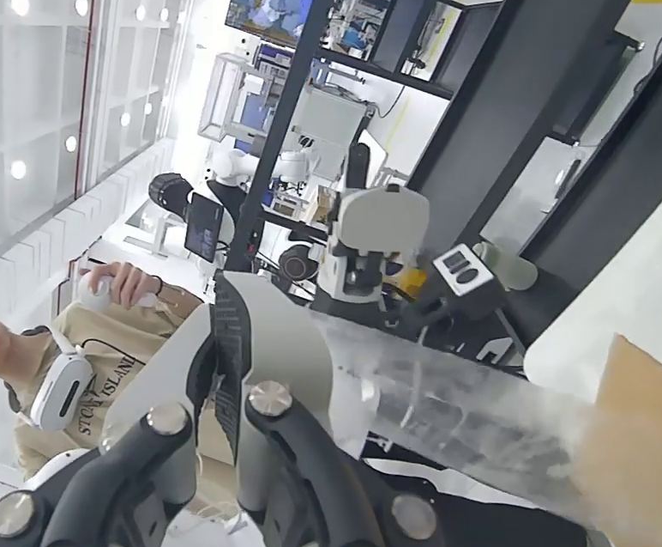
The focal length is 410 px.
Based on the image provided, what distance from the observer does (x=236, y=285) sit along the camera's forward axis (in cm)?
11.2

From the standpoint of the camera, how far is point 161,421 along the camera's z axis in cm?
7.7

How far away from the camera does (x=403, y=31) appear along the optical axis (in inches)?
54.78

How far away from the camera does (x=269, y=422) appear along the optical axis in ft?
0.272

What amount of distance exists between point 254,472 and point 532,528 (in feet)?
3.584

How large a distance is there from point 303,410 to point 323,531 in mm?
24

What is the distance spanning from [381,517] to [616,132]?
1059 millimetres

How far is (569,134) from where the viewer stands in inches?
61.20

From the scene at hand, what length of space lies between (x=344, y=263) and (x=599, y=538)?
1051 millimetres

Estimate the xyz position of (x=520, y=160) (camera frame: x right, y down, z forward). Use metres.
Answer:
(0.258, -0.154, 0.631)

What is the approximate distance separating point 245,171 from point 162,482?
4.829 ft

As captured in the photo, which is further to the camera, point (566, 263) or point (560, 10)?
point (566, 263)

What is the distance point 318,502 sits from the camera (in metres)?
0.071

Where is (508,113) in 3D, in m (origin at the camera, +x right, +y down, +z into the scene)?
(0.265, -0.238, 0.683)

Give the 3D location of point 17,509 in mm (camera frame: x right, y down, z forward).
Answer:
(-50, 39, 58)

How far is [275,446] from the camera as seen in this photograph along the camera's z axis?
0.079m

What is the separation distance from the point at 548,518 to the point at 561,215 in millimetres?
653

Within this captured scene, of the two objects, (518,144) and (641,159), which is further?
(641,159)

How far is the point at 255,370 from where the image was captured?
0.093m

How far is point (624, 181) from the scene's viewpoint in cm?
89.4
